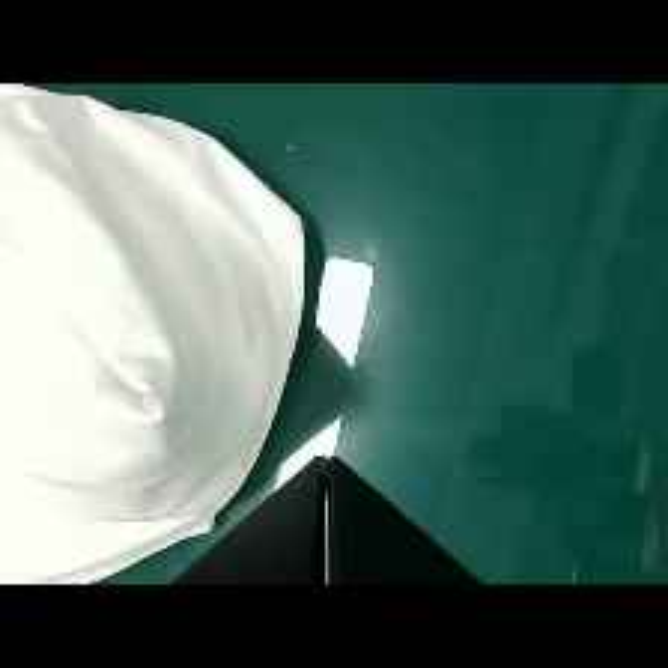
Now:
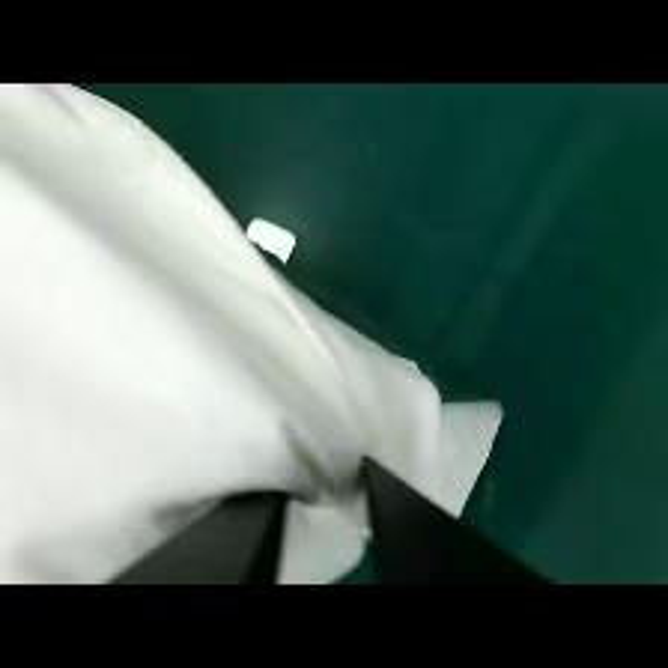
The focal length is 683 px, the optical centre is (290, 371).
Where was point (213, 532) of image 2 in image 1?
on the gripper
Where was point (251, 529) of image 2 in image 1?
on the gripper
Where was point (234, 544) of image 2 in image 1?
on the gripper
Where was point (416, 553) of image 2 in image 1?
on the gripper
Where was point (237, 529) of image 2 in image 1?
on the gripper
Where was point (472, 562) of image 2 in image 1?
on the gripper
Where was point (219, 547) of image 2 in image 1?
on the gripper
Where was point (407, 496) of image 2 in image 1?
on the gripper
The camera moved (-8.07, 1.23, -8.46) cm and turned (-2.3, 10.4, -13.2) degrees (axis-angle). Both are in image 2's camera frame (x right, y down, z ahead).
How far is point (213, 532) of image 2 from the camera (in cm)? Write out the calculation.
Match in image 1: it moves with the camera, so can't triangulate
Depth by eye ≈ 12.0 cm
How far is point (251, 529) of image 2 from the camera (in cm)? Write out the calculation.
Match in image 1: it moves with the camera, so can't triangulate
Depth by eye ≈ 12.3 cm
